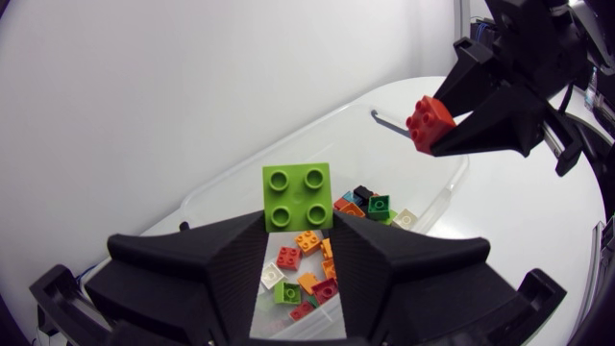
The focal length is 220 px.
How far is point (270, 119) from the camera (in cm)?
54.3
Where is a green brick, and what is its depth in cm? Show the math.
Position in the image: (299, 196)
Edges: (295, 163), (299, 230)
Size in the image = √((299 − 295)² + (230 − 163)²) = 67 px
True size ≈ 3.0 cm
Distance from the camera = focal length × true size ÷ size in the image = 220 × 3.0 ÷ 67 = 9.9 cm
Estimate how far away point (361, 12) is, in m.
0.55
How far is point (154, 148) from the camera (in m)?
0.39
